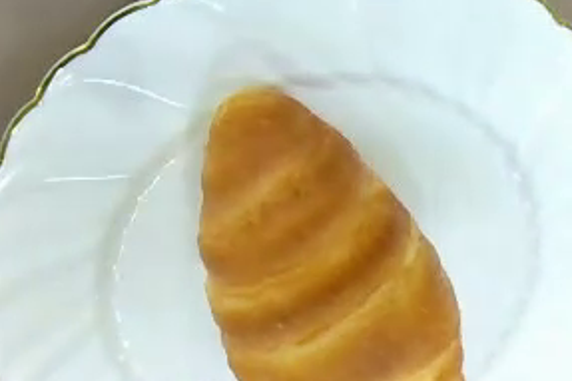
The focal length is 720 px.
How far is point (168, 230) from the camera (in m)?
0.201
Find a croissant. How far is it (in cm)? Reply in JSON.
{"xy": [325, 272], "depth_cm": 18.5}
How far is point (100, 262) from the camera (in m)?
0.198
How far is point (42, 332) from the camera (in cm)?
20.0
